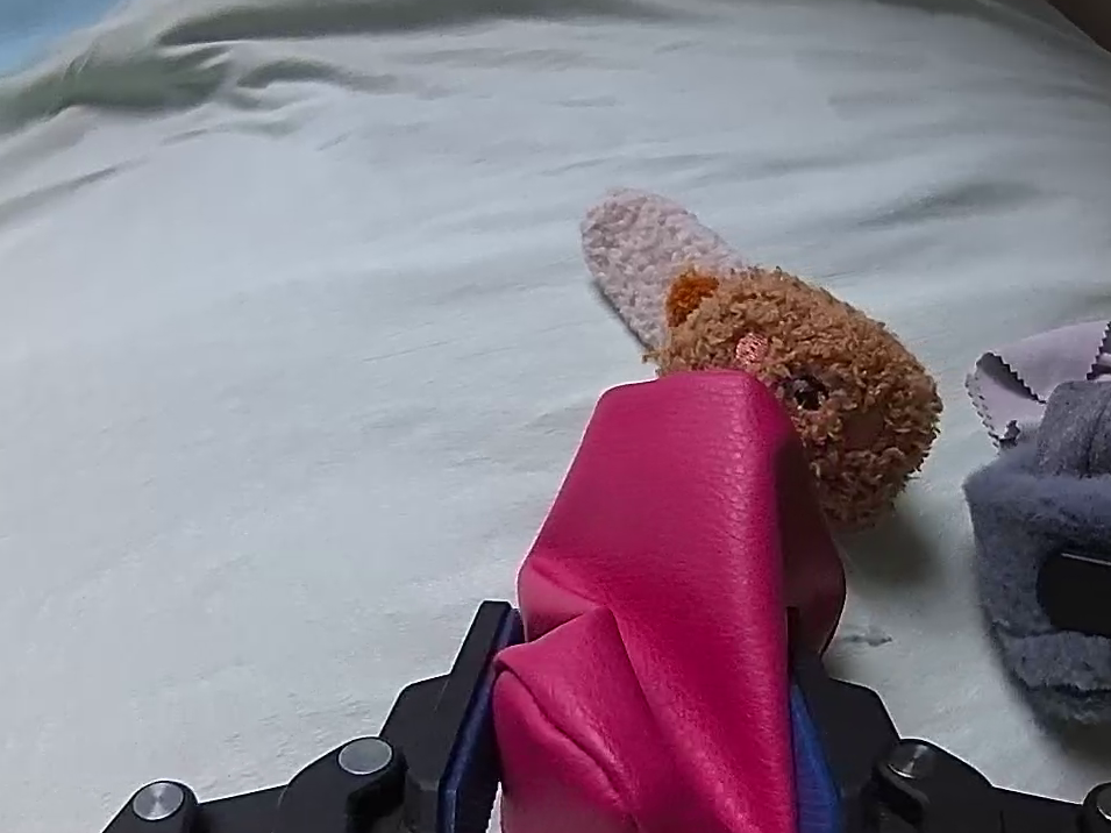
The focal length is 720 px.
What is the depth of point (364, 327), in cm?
19.5
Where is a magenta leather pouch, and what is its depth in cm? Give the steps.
Pixel: (643, 695)
Edge pixels: (510, 648), (788, 695)
Apparent size = √((788 - 510)² + (695 - 648)²) = 282 px
Physical size ≈ 3.8 cm
Distance from the camera = focal length · physical size / apparent size = 720 · 3.8 / 282 = 9.7 cm
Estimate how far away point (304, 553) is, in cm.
15.3
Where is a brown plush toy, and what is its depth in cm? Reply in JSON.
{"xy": [857, 396], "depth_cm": 14.8}
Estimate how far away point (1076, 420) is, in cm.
15.2
